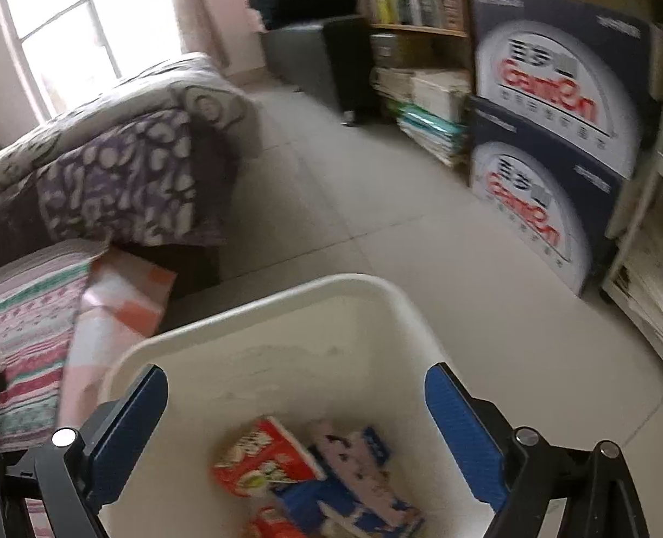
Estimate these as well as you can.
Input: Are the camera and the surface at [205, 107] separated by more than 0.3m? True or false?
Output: True.
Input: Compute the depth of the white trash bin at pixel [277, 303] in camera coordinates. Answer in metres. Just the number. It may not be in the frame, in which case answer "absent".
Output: 0.230
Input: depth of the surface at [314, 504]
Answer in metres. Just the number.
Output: 0.286
